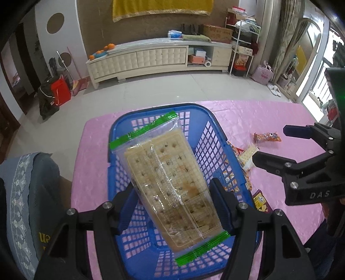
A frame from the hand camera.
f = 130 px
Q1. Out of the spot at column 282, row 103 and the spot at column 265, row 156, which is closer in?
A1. The spot at column 265, row 156

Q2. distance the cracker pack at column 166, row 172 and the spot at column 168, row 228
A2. 5.0 cm

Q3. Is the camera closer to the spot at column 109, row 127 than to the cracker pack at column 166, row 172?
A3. No

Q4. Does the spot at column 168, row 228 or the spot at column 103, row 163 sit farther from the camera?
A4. The spot at column 103, row 163

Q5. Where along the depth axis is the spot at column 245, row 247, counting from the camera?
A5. 4.2 cm

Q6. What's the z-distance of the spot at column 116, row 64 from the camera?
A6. 109.9 cm

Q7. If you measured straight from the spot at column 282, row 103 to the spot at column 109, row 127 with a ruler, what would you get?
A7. 77.3 cm

